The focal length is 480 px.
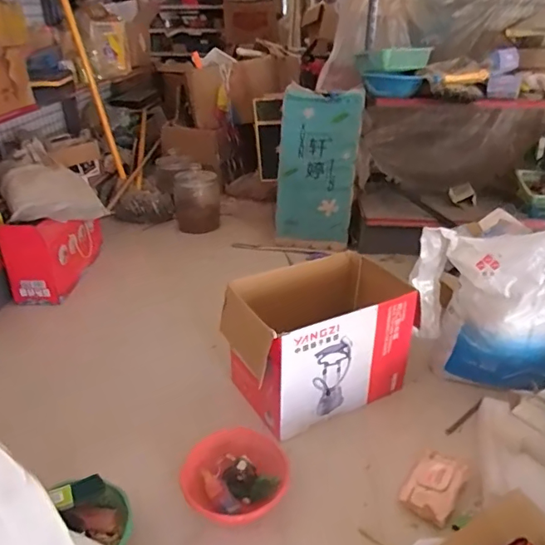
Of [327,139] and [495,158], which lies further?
[495,158]

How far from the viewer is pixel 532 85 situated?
216.7 centimetres

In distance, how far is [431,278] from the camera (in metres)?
1.391

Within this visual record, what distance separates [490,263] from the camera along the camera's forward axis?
1208mm

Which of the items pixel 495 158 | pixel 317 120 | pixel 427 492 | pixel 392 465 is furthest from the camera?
pixel 495 158

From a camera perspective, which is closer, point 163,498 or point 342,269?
point 163,498

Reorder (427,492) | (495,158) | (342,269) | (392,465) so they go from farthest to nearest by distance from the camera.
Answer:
1. (495,158)
2. (342,269)
3. (392,465)
4. (427,492)

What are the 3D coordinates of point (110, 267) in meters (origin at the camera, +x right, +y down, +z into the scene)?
(-0.783, -0.026, 2.335)

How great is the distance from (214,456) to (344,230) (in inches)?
52.91

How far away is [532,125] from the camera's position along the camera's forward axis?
2392 millimetres

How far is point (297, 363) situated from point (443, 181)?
6.554 feet

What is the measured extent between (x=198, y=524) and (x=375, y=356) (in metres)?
0.594

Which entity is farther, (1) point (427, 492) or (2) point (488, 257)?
(2) point (488, 257)

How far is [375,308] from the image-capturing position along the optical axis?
1185 millimetres

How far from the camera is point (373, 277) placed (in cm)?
141.4

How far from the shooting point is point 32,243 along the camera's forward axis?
1822 millimetres

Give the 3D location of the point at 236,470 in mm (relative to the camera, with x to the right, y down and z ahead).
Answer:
(-82, 447, 1088)

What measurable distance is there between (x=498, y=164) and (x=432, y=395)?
1.714 m

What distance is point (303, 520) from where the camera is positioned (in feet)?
3.351

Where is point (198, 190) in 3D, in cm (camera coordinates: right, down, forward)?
(-37.0, -40.7, 240.0)

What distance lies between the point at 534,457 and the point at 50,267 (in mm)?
1716

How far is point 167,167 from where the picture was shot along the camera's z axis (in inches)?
108.69

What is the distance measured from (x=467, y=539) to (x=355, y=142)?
1559 mm
